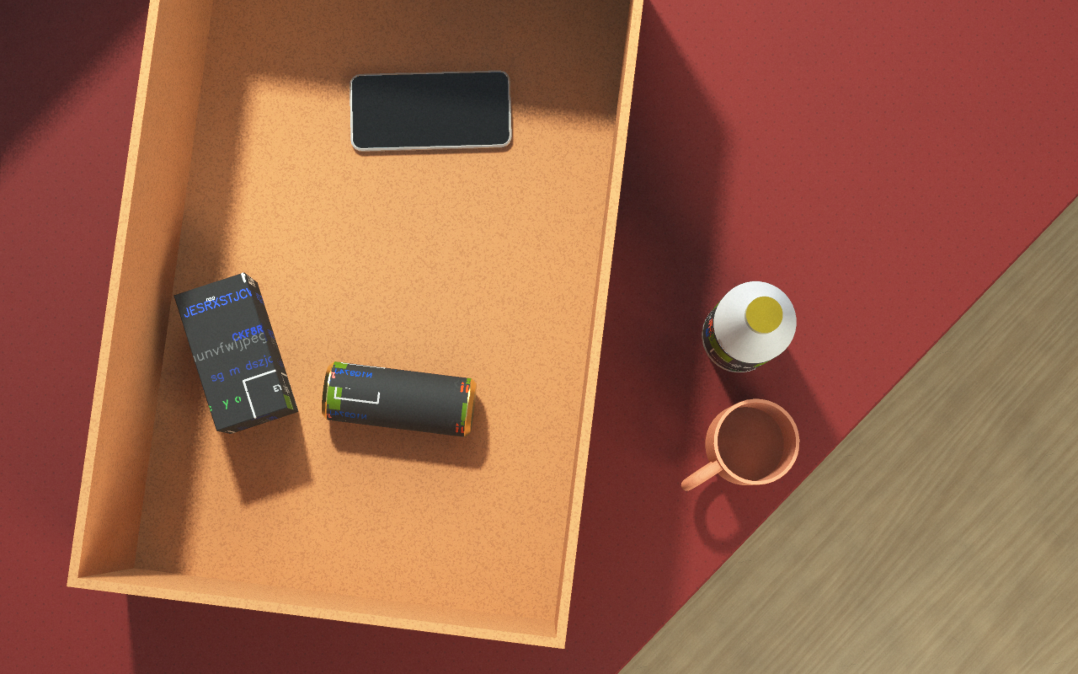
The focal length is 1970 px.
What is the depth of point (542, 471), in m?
1.793
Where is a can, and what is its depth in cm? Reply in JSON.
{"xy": [398, 398], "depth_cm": 174.6}
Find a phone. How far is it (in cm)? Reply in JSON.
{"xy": [430, 110], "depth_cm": 181.2}
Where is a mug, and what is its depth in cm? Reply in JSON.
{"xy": [749, 445], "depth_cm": 179.4}
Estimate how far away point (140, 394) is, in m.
1.722
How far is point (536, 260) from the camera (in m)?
1.809
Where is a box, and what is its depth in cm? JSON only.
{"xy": [236, 353], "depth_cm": 172.1}
